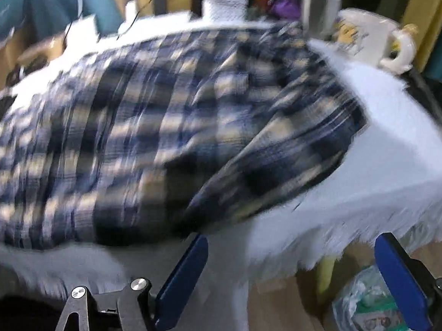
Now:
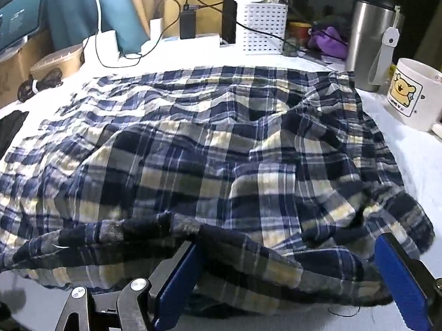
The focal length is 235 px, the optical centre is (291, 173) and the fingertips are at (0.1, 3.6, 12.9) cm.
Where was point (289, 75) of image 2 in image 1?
[248, 31]
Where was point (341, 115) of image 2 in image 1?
[289, 49]
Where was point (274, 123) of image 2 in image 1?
[230, 53]
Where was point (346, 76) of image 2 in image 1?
[295, 25]
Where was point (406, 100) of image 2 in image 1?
[351, 40]
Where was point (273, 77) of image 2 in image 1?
[234, 33]
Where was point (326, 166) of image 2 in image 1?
[274, 81]
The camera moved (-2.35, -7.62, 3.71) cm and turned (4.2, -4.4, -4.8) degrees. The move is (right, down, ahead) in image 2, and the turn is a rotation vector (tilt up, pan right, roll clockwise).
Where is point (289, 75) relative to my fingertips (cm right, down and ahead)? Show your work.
Match in image 1: (248, 31)
Lens distortion: too large to triangulate
Depth by eye ≈ 32.6 cm
Right of the camera ≈ -0.4 cm
Down from the camera ≈ -14.5 cm
Offset = (right, down, depth) − fingertips = (-0.4, -14.5, 32.6) − (0.1, 3.6, 12.9) = (-0.5, -18.1, 19.7) cm
Would closing now pinch that exact spot? no
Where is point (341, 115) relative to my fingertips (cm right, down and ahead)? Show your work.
Match in image 1: (289, 49)
Lens distortion: too large to triangulate
Depth by eye ≈ 24.9 cm
Right of the camera ≈ 5.5 cm
Down from the camera ≈ -6.4 cm
Offset = (right, down, depth) − fingertips = (5.5, -6.4, 24.9) − (0.1, 3.6, 12.9) = (5.4, -10.0, 12.0) cm
Would closing now pinch that exact spot? no
